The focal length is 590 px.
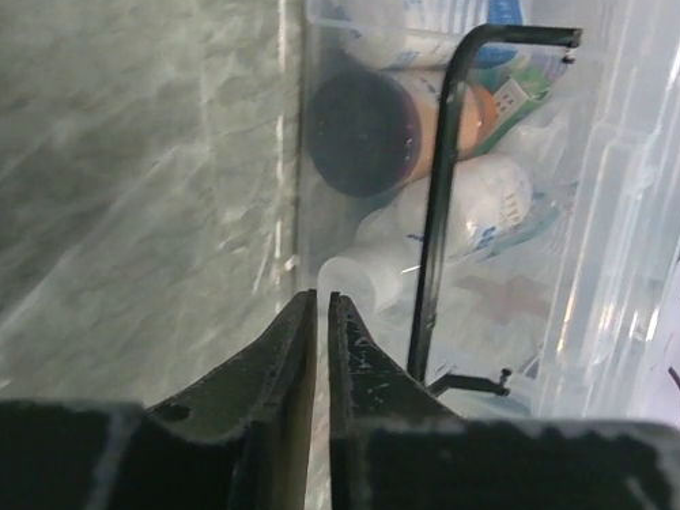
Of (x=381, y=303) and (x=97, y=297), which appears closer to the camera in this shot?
(x=97, y=297)

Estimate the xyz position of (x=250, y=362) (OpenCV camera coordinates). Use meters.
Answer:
(-0.015, 0.018, 0.097)

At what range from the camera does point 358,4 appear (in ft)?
0.67

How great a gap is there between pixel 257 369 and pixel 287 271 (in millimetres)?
145

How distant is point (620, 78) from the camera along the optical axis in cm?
13.7

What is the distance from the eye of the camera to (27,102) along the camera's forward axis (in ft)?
0.45

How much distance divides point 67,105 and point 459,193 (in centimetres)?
13.1

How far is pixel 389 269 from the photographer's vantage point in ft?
0.74

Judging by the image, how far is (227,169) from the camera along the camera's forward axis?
0.643 ft

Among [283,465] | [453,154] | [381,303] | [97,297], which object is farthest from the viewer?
[381,303]

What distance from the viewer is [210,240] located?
19.8 centimetres

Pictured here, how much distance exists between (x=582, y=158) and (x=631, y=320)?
4.6 centimetres

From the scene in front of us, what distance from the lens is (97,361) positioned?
17.5cm

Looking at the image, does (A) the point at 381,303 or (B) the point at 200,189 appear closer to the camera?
(B) the point at 200,189

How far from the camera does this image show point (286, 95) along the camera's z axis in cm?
20.9

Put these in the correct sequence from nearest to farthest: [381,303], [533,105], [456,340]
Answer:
[456,340] < [381,303] < [533,105]

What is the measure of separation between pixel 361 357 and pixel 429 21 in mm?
140

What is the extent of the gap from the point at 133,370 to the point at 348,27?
0.14m

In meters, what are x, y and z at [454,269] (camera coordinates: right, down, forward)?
(0.042, 0.005, 0.213)

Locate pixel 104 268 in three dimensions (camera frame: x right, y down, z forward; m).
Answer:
(-0.067, 0.004, 0.168)

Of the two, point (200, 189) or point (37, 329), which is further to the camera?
point (200, 189)

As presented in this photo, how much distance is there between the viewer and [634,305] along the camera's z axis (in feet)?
0.50

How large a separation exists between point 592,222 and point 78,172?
0.13 meters
